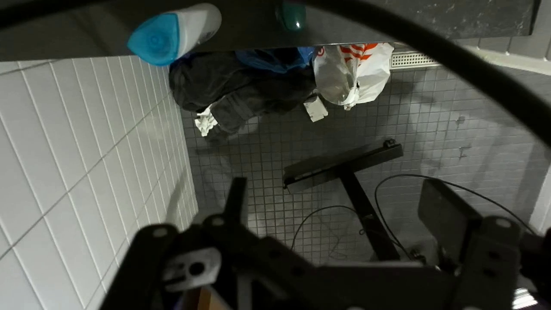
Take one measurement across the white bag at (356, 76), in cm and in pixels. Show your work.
True span: about 33.6 cm
Edges: (315, 78), (389, 75)
Apparent span = sqrt((389 - 315)^2 + (78 - 75)^2) = 74 px
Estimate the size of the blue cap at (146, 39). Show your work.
True span: about 4.3 cm
Edges: (128, 39), (179, 39)
Apparent span = 179 - 128 = 51 px
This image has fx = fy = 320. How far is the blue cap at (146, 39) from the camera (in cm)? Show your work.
Distance = focal length * true span / apparent span = 320 * 4.3 / 51 = 27.0 cm
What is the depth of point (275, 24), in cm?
46.1
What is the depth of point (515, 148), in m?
1.74
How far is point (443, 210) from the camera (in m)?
0.14
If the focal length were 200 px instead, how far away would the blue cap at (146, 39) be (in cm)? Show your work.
Distance = focal length * true span / apparent span = 200 * 4.3 / 51 = 16.9 cm
